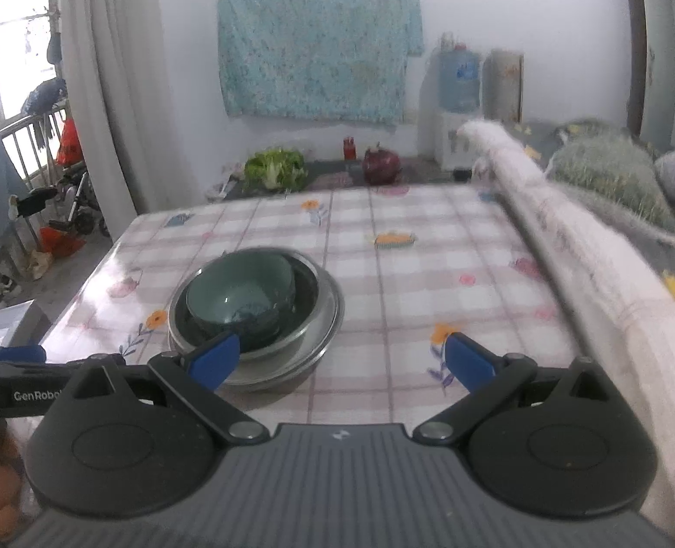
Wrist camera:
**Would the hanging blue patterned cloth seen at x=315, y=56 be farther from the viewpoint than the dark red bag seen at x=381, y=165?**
Yes

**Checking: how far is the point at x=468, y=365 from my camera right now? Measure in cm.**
Close to 11.1 cm.

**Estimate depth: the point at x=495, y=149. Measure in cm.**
The camera is 60.6 cm from the point at x=495, y=149.

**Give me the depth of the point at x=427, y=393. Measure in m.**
0.277 m from the camera.

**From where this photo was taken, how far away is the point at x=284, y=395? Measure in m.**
That's 0.294 m.

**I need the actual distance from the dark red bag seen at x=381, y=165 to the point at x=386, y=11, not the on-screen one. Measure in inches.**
63.0 in

